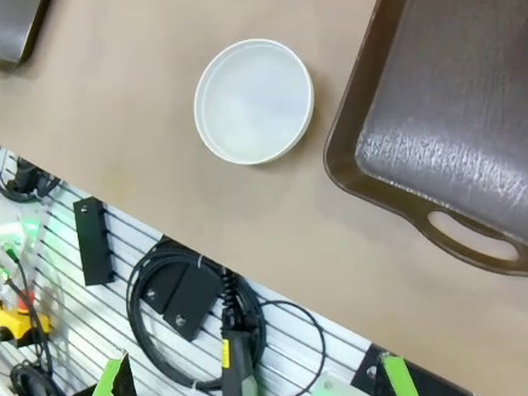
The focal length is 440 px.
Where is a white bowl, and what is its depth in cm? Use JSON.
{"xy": [255, 90], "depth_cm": 40.8}
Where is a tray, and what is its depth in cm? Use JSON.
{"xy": [483, 118], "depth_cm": 32.3}
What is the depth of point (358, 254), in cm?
38.6
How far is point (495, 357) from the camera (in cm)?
33.6
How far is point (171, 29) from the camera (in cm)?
45.0
